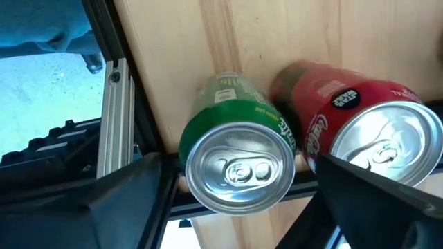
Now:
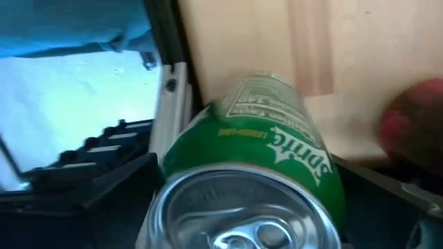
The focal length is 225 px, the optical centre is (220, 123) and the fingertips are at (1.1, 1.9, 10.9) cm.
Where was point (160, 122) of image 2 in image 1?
[107, 110]
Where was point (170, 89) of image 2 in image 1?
[115, 80]
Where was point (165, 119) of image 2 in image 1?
[111, 107]
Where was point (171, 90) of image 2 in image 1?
[116, 81]
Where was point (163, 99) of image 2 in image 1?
[108, 89]
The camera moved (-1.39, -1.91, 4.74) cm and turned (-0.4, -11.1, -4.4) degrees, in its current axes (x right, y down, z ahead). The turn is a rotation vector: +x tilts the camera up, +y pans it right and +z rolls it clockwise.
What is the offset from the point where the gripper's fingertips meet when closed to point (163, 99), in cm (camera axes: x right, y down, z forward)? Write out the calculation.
In image 1: (108, 89)
Lens distortion: small
With the camera's turn undone = (108, 89) rotated by (0.4, 11.1, 4.4) degrees = (161, 84)
Parallax in y = 84 - 99 = -15 px
Pixels from centre = 84 - 123 = -39 px
Depth = (focal length * move down - pixels from centre * move ahead) / parallax = (225 * (-1.91) - (-39) * 4.74) / (-15) = (-429.75 - (-184.86)) / (-15) = -244.89 / (-15) = 16.3 cm
Right of the camera = (x - centre x) * depth / focal length = (163 - 220) * 16.3 / 225 = -4.1 cm
Down from the camera = (y - centre y) * depth / focal length = (99 - 123) * 16.3 / 225 = -1.7 cm
Offset = (right, down, depth) - fingertips = (-4.1, -1.7, 16.3) - (1.1, 1.9, 10.9) = (-5.2, -3.6, 5.4) cm
Between the fingers? no
